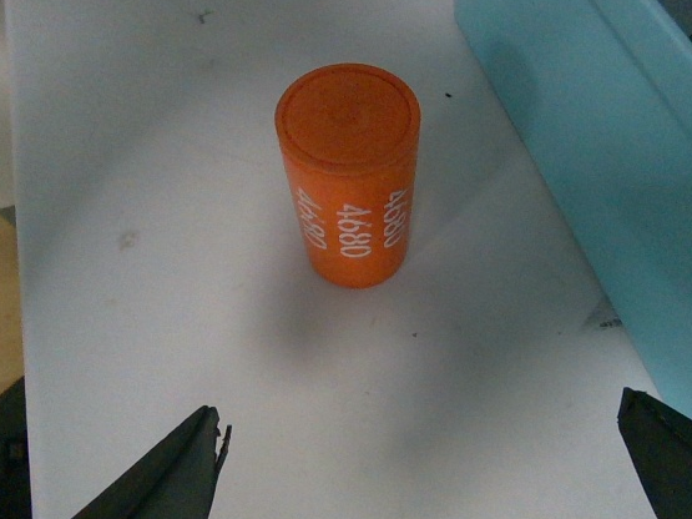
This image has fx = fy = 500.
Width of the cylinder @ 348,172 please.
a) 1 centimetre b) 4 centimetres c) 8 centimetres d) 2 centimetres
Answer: b) 4 centimetres
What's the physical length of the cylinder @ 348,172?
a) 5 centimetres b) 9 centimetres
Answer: b) 9 centimetres
